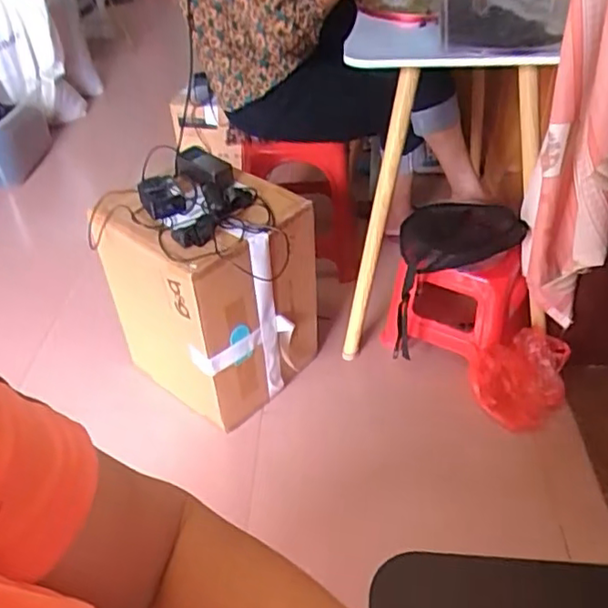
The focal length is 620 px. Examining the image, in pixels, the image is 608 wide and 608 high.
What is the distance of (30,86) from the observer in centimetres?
257.4

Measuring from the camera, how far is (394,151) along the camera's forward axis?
1.385m

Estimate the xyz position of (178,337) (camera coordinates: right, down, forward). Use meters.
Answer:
(-0.256, 0.068, 1.274)

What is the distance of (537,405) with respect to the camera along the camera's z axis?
4.554ft

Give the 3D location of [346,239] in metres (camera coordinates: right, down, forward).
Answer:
(0.142, -0.215, 2.094)

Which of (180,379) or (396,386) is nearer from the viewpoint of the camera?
(180,379)

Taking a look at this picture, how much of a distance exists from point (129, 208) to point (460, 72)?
731mm

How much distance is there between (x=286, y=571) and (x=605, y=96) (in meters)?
1.110

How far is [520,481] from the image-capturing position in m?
1.341

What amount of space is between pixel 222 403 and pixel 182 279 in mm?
322

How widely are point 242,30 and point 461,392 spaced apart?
38.15 inches

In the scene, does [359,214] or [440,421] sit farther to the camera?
[359,214]

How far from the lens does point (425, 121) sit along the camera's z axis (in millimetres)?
1637

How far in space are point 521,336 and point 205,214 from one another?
781 mm

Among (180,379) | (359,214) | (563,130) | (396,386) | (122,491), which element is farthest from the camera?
(359,214)

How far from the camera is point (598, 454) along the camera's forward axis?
4.544 ft

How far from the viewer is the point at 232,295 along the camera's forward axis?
4.020 feet

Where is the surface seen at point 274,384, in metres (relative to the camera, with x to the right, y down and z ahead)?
(-0.068, 0.186, 1.441)

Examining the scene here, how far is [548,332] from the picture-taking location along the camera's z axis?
1.467 m

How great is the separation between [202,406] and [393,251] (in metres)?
0.840

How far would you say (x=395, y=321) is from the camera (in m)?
1.500

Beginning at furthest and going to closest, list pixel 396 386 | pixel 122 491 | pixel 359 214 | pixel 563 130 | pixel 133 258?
1. pixel 359 214
2. pixel 396 386
3. pixel 133 258
4. pixel 563 130
5. pixel 122 491
